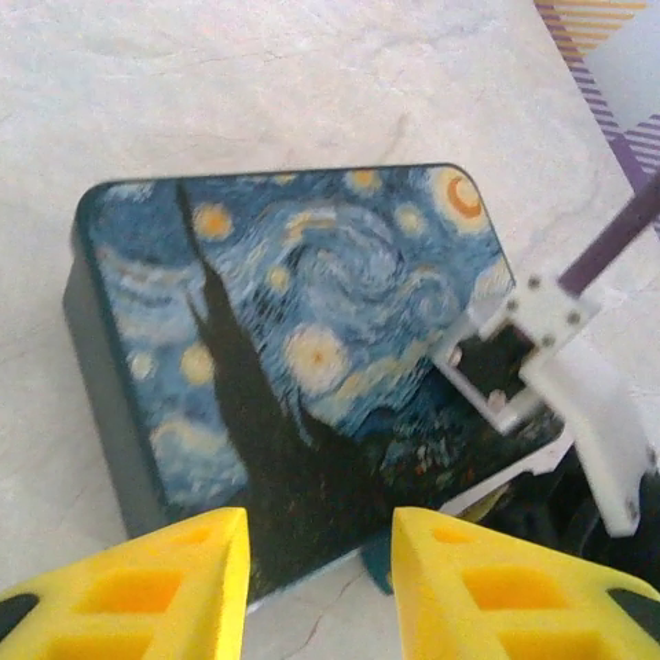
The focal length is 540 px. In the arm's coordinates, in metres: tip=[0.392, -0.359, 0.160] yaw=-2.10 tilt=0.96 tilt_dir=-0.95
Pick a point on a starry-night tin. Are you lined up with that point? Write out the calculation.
Starry-night tin: at (297, 358)
Spot straight below the gripper: (137, 545)
Error right in the picture ≈ 0.027 m
Error up in the picture ≈ 0.055 m
Picture right, in the arm's axes = (cos(yaw), sin(yaw)) = (cos(-2.10), sin(-2.10)) = (-0.505, -0.863)
Picture up, in the arm's axes = (-sin(yaw), cos(yaw)) = (0.863, -0.505)
Move = error right × picture right + error up × picture up = 0.027 × (-0.505, -0.863) + 0.055 × (0.863, -0.505) = (0.034, -0.051) m
Goal = tip + move = (0.392, -0.359) + (0.034, -0.051) = (0.426, -0.410) m
Distance to move = √(0.034² + (-0.051)²) = 0.061 m
Lined up (within 0.02 m)? 0.061 ≥ 0.02, so no
